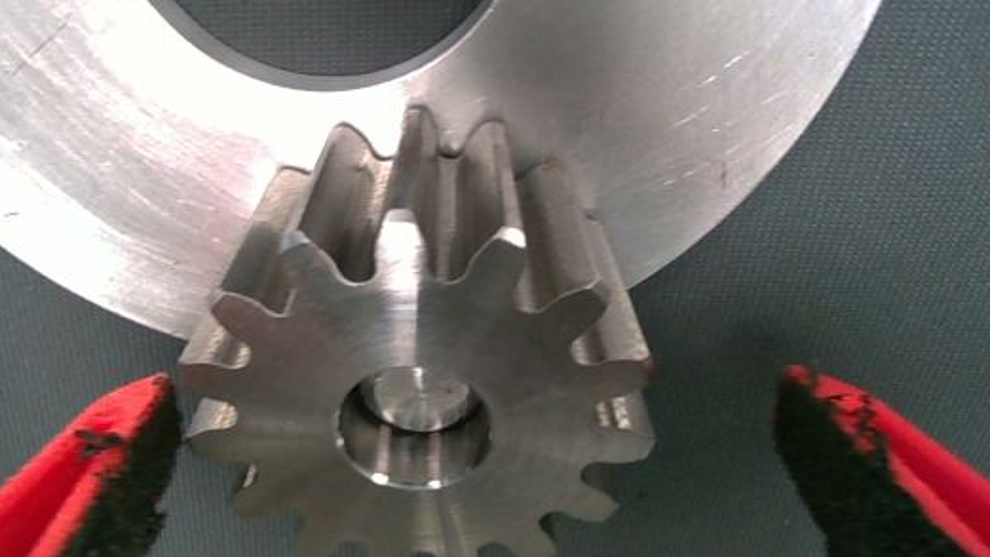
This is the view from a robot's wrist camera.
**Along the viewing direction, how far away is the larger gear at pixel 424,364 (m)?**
~0.076 metres

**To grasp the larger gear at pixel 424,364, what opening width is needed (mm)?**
~50 millimetres

